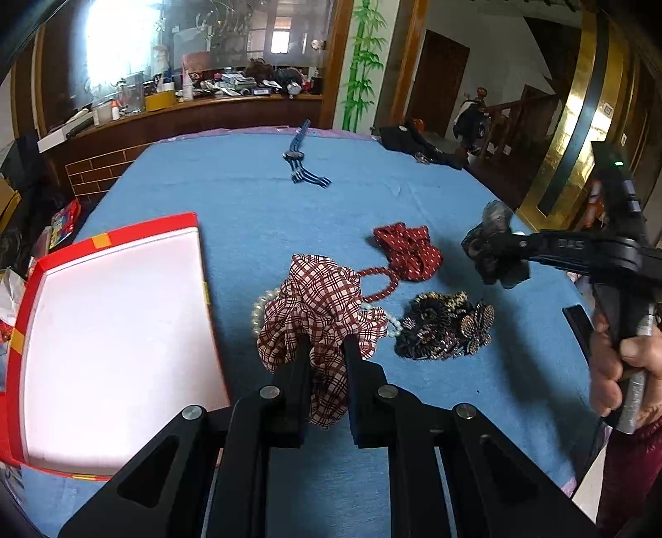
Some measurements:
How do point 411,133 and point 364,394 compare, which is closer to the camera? It's point 364,394.
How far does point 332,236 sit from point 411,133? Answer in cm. Close to 50.5 centimetres.
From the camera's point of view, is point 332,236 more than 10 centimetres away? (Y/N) Y
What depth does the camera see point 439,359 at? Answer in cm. Somewhere near 21.6 centimetres.
